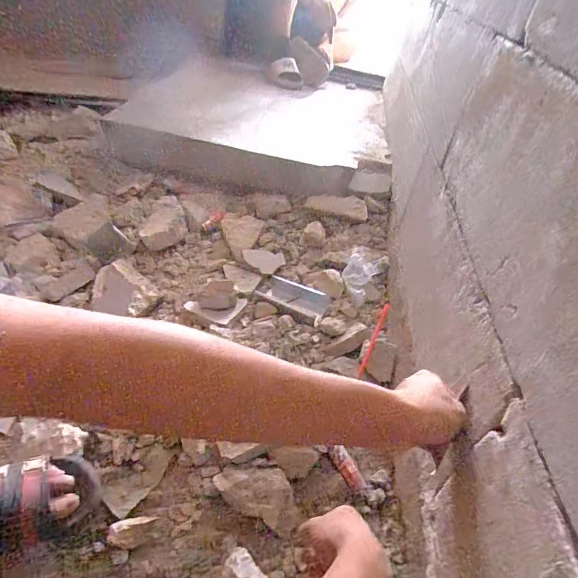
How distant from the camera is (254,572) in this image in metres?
0.477

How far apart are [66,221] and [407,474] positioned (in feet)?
3.124

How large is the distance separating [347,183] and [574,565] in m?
0.935

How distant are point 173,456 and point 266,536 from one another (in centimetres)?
17.5

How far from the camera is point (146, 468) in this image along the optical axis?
60.3cm

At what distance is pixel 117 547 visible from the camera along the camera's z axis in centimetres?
52.8

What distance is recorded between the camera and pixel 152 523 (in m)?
0.552

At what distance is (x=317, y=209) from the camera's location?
1.054 m

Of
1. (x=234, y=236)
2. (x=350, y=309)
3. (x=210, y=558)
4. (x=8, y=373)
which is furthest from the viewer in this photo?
(x=234, y=236)

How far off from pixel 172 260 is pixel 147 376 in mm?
734

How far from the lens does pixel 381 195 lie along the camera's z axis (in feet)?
3.408

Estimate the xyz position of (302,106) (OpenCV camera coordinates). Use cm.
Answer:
(4.2, -54.5, 124.8)

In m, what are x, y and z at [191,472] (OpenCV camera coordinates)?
(-0.143, 0.269, 0.606)

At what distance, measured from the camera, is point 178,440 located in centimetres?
62.3

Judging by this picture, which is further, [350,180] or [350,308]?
[350,180]

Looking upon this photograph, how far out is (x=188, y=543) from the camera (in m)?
0.543

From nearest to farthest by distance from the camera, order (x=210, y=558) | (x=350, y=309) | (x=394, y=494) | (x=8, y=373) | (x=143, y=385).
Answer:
1. (x=8, y=373)
2. (x=143, y=385)
3. (x=210, y=558)
4. (x=394, y=494)
5. (x=350, y=309)

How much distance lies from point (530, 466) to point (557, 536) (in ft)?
0.162

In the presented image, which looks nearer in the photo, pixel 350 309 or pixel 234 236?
pixel 350 309

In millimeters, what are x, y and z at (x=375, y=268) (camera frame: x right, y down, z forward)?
(196, -47, 930)

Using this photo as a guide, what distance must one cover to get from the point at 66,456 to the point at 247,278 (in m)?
0.495

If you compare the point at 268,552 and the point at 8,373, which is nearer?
the point at 8,373

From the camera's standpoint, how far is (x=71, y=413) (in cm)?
24.8
